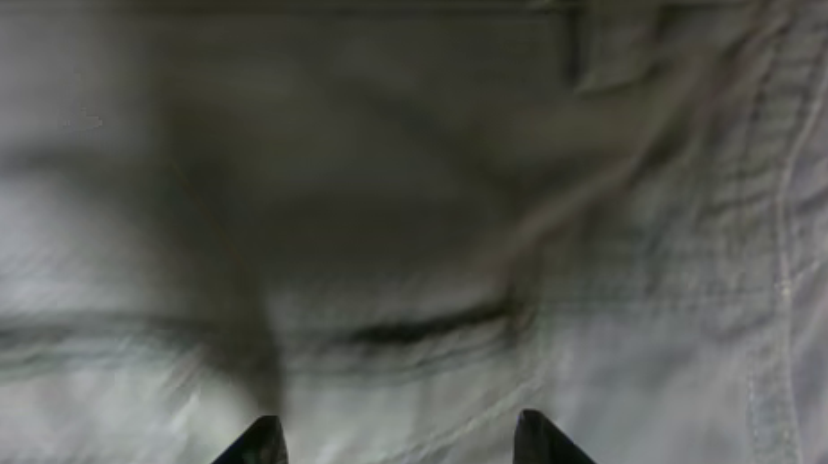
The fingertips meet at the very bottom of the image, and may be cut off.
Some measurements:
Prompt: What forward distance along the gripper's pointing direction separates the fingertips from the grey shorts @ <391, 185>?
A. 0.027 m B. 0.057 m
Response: B

